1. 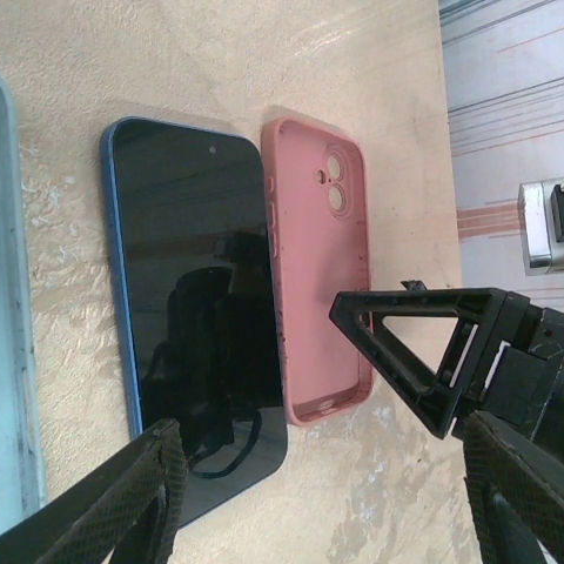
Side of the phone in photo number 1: left.
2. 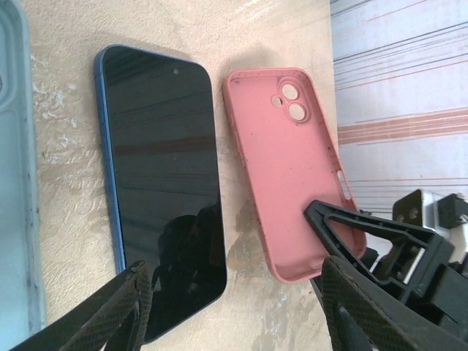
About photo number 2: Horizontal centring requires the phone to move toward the right.
